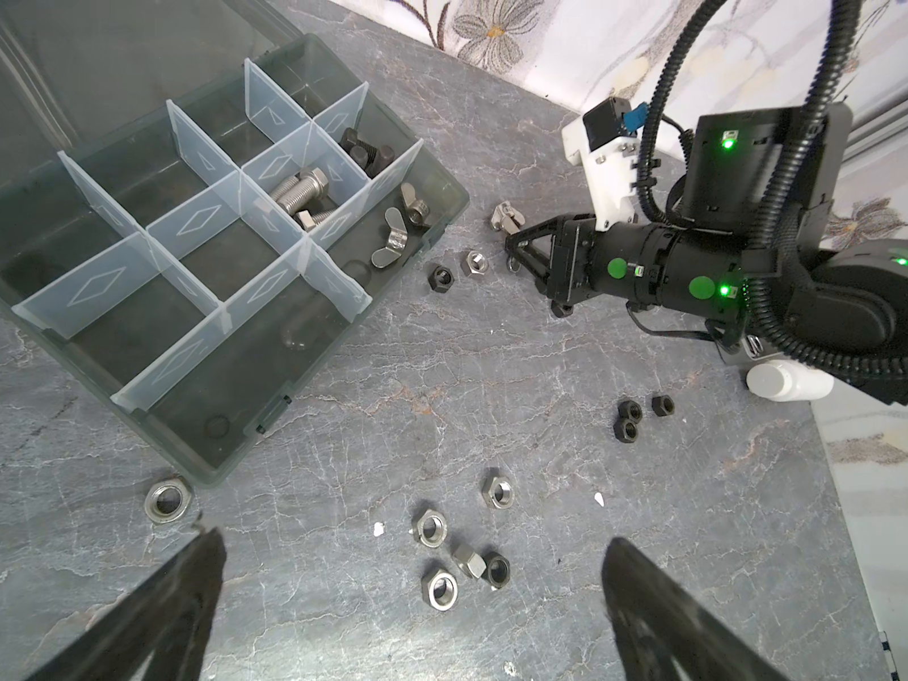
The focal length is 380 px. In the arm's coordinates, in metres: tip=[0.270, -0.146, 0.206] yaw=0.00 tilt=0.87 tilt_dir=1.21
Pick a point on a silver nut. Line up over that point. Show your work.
Silver nut: pixel (439, 583)
Spot straight below the gripper: (298, 506)
Offset right in the image ≈ 0.107 m
Offset up in the image ≈ -0.053 m
Image right, in the arm's axes = (cos(yaw), sin(yaw)) = (cos(0.00), sin(0.00)) = (1.000, 0.000)
Image up, in the arm's axes = (-sin(yaw), cos(yaw)) = (0.000, 1.000)
Move = offset right * image right + offset up * image up = 0.107 * (1.000, 0.000) + (-0.053) * (0.000, 1.000) = (0.107, -0.053) m
New position = tip + move = (0.270, -0.146) + (0.107, -0.053) = (0.377, -0.199) m
Distance to move = sqrt(0.107^2 + (-0.053)^2) = 0.119 m
Lined up before the move (within 0.02 m)? 0.119 >= 0.02, so no
